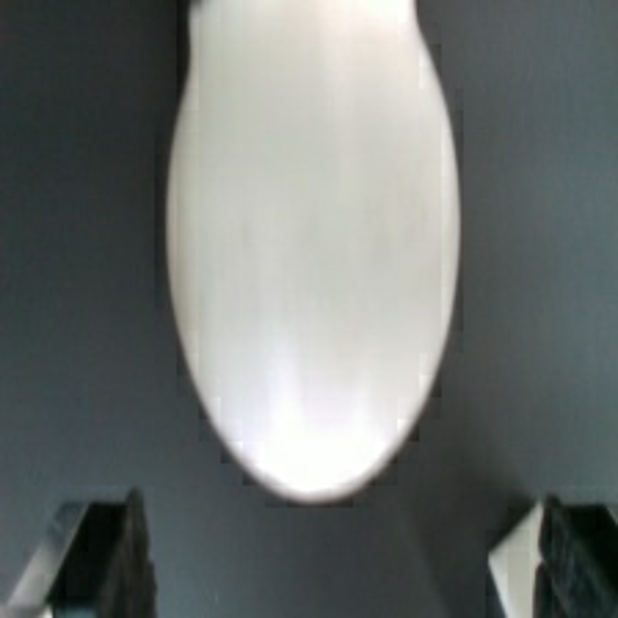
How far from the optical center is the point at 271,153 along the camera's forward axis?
0.227ft

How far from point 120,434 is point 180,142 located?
0.073m

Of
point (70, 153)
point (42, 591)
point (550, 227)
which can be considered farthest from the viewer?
point (550, 227)

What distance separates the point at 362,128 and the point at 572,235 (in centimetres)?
10.0

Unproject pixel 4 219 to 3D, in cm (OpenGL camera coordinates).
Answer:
(-8.3, 1.3, -11.7)

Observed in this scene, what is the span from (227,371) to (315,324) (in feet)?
0.056

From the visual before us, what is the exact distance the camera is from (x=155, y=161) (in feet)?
0.389

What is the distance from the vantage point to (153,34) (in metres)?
0.113

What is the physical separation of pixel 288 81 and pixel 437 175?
2.8 centimetres

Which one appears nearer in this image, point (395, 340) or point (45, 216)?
point (395, 340)

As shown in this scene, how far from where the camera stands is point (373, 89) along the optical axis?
0.071 metres

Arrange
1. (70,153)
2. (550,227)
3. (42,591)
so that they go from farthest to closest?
1. (550,227)
2. (70,153)
3. (42,591)

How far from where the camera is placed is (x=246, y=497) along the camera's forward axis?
14.1cm

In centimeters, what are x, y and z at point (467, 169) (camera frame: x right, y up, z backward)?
(4.6, 2.2, -13.0)

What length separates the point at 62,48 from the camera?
0.364ft

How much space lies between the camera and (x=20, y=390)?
0.413ft

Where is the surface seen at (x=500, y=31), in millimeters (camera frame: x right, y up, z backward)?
(53, 43, -123)

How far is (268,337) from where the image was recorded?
0.072m

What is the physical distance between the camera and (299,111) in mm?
69

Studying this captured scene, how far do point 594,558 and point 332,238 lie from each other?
0.053 m

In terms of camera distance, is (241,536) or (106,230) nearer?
(106,230)

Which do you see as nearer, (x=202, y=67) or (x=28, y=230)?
(x=202, y=67)

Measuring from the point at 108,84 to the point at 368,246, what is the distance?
0.264 ft
